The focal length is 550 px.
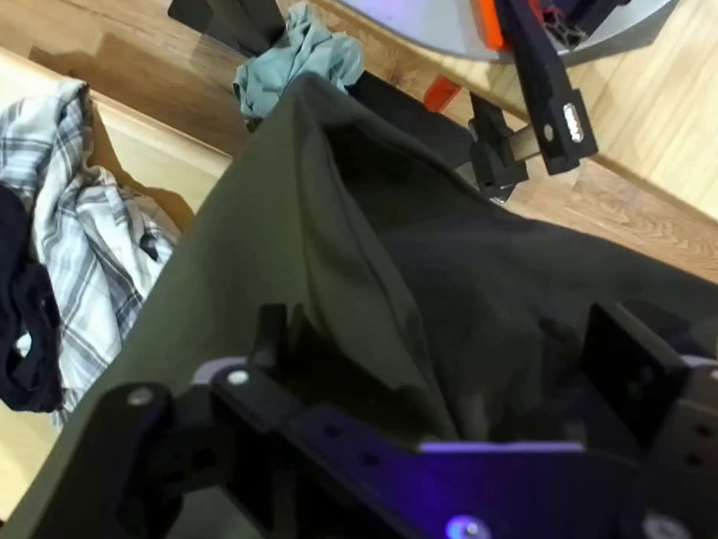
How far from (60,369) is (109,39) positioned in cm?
72.5

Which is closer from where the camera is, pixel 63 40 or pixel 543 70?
pixel 543 70

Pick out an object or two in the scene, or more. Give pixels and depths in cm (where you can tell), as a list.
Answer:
- green cloth [368, 301]
- clamp [548, 104]: 27.4 cm

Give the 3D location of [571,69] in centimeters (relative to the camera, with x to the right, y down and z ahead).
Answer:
(11.5, -10.9, 30.8)

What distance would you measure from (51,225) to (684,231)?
1054 millimetres

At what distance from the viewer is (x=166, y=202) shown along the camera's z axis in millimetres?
592

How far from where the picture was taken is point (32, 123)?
0.56 metres

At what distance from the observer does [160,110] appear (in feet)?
3.35

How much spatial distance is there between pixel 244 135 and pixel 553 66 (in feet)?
2.70

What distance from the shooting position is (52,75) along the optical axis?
58.4 cm

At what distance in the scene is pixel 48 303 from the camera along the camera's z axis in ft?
1.75

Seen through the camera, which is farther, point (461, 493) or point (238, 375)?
point (238, 375)

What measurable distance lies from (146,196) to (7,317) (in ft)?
0.61

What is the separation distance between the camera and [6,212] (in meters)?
0.53

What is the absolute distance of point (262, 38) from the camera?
2.584ft

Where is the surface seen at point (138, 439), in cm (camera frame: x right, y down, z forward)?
(-3.8, 2.9, 9.4)

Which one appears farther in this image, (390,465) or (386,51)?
(386,51)

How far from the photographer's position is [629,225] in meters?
1.07
